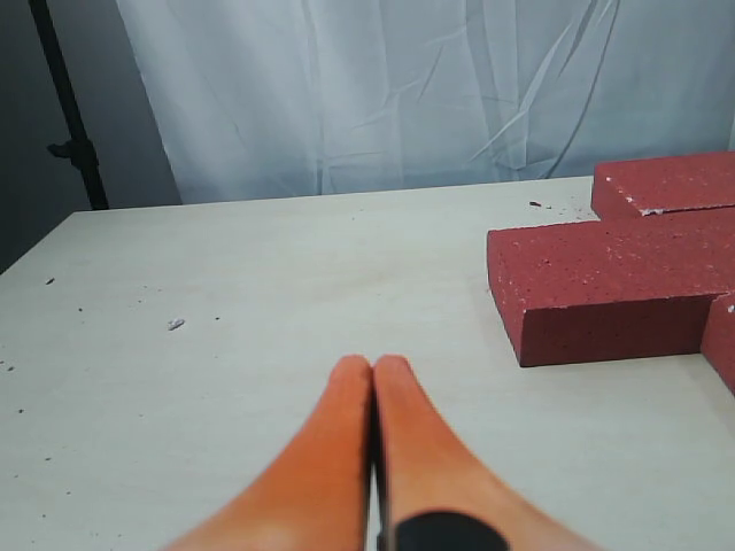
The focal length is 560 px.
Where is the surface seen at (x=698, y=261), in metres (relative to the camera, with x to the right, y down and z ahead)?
(0.239, 0.008, 0.410)

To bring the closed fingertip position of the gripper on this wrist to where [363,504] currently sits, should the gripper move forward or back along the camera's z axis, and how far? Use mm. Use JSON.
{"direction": "back", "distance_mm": 49}

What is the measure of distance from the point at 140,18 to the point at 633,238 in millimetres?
596

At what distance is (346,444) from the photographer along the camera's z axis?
8.2 cm

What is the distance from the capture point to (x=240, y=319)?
19.03 inches

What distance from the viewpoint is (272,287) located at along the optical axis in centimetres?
52.6

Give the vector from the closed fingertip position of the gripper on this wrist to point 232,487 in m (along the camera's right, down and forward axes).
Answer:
(-0.080, 0.107, 0.215)

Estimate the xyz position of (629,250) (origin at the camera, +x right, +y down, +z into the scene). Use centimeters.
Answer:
(20.0, 0.0, 43.1)

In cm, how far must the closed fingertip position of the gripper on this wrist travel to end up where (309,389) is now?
29.2

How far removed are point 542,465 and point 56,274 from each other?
499mm

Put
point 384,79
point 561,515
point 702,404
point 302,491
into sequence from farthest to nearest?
point 384,79
point 702,404
point 561,515
point 302,491

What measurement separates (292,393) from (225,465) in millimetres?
68

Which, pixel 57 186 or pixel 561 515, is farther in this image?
pixel 57 186

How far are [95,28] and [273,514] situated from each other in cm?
77.3

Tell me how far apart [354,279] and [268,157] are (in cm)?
30.6

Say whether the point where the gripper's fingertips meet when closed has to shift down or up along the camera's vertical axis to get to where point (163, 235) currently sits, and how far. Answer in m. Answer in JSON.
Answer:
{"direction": "up", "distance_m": 0.048}

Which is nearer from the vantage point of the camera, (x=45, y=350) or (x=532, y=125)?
(x=45, y=350)

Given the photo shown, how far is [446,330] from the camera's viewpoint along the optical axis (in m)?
0.45

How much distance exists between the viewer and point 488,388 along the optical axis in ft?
1.26

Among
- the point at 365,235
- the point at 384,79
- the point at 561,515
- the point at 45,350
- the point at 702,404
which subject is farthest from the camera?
the point at 384,79

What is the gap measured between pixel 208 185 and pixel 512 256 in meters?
0.49

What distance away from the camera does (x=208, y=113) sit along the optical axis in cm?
73.5

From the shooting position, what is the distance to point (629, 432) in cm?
34.2

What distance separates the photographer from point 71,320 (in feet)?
1.66

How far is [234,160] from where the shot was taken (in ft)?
2.51

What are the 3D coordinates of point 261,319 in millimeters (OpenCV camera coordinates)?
(-89, 59, 481)
